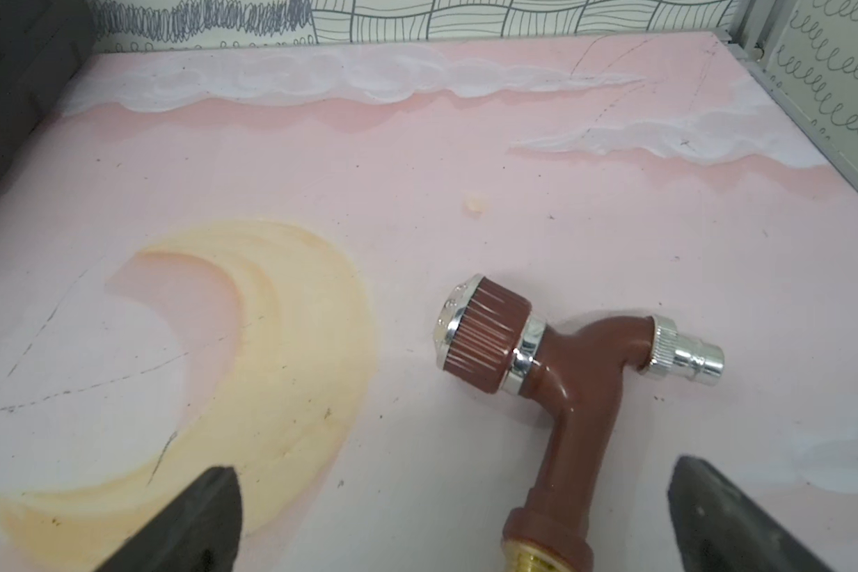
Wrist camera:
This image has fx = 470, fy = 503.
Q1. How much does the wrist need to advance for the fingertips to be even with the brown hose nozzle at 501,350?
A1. 6.9 cm

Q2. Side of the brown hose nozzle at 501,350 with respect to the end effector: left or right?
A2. right

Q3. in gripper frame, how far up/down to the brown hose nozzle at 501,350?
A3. 2.5 cm down

